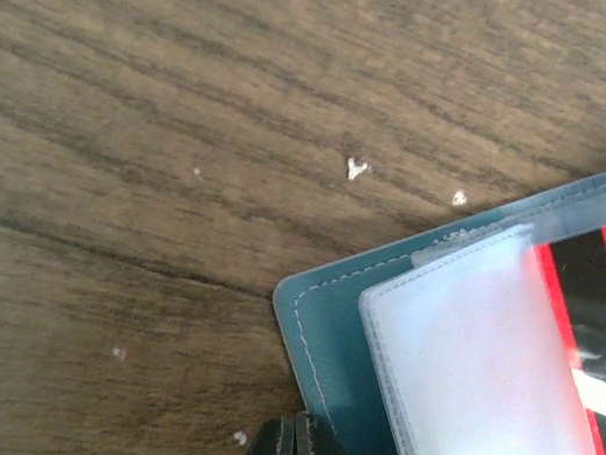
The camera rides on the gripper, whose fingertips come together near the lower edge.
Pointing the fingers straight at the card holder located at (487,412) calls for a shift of 42 mm right and 3 mm up.
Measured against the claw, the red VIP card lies right.
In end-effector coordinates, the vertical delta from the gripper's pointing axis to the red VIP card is 29 mm up.
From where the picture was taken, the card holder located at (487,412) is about 99 mm away.
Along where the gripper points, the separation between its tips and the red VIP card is 21 mm.
